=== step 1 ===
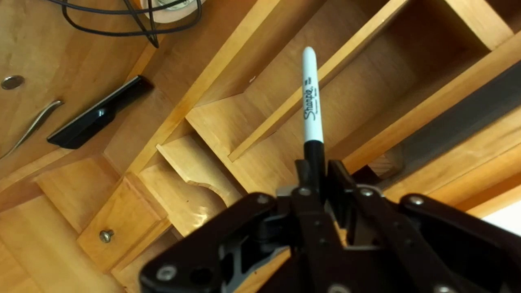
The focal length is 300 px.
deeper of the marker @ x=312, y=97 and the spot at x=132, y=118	the spot at x=132, y=118
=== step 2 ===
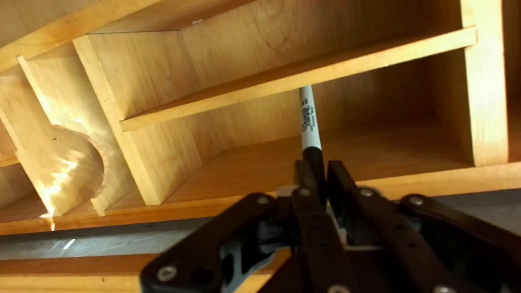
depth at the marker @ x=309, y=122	7.4 inches
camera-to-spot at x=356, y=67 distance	7.4 inches
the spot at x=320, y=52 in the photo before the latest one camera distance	16.7 inches
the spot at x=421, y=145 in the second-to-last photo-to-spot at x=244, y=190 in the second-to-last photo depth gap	5.3 inches
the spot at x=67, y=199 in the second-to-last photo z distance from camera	22.2 inches
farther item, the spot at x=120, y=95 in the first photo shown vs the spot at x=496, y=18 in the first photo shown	the spot at x=120, y=95 in the first photo shown
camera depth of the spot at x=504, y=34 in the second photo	10.7 inches
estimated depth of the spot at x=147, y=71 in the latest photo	11.7 inches
